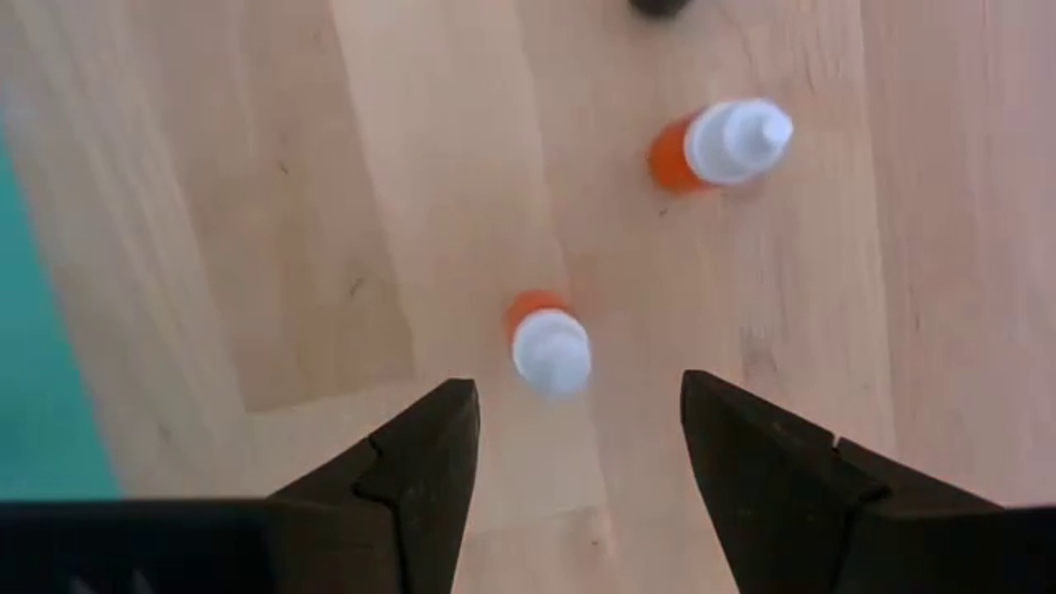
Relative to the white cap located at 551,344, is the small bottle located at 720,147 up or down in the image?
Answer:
up
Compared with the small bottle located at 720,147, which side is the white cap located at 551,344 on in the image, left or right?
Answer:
left
